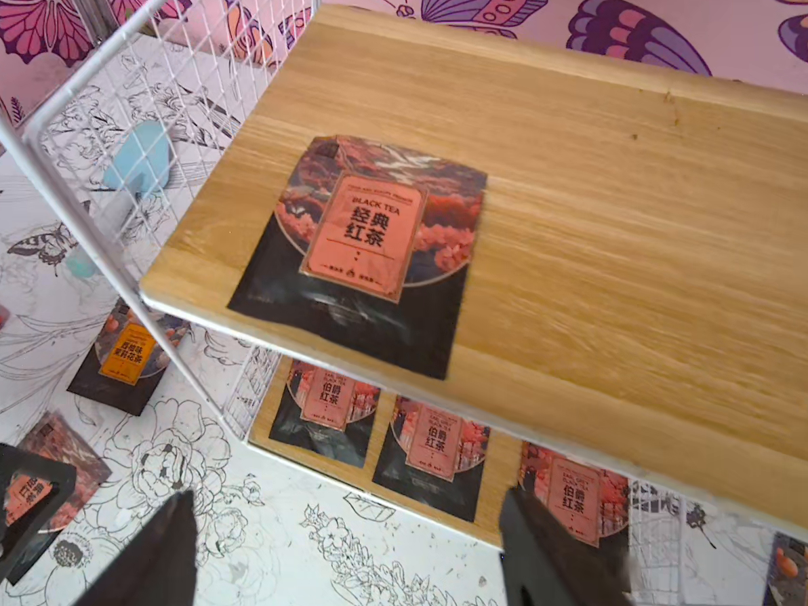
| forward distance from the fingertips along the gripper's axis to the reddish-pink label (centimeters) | 10 |
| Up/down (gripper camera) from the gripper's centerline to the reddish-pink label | up |
